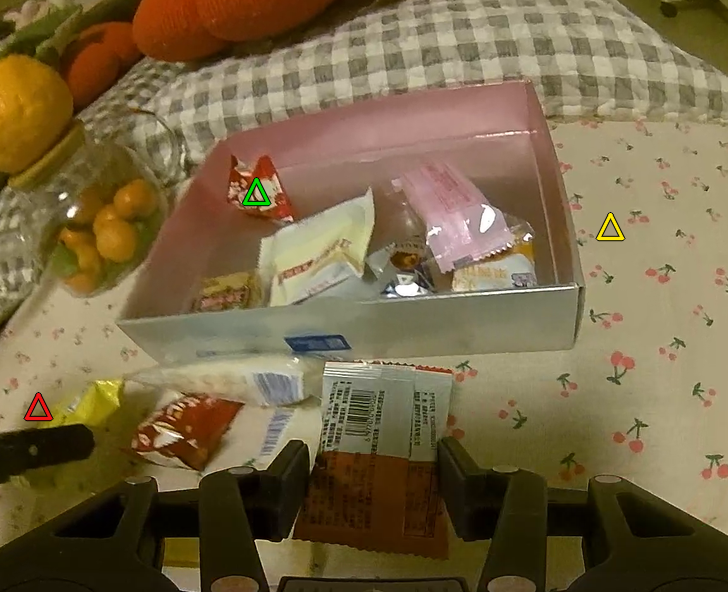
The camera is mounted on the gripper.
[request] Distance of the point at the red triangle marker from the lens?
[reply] 0.302 meters
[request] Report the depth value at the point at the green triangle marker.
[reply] 0.325 meters
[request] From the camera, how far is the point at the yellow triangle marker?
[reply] 0.251 meters
